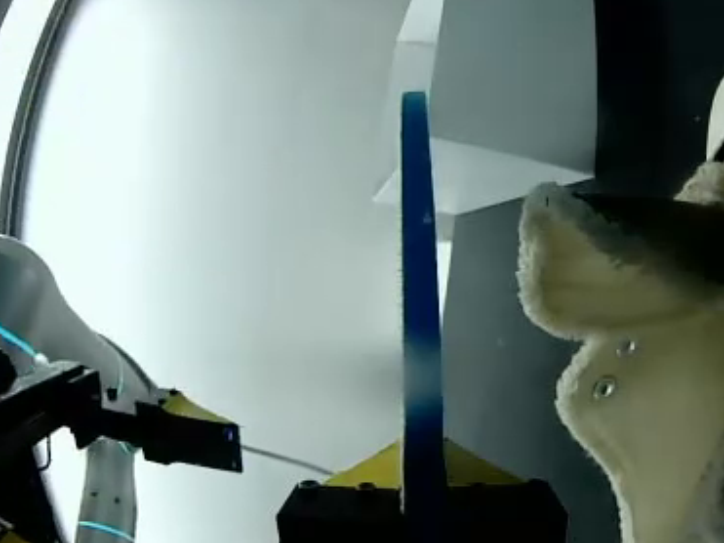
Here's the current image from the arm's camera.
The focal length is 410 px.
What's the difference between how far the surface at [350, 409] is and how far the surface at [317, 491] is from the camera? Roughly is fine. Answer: ~147 cm
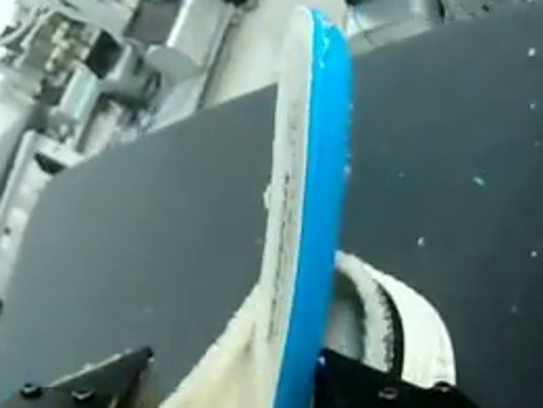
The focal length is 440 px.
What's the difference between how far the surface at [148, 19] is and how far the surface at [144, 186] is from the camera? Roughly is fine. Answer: ~142 cm
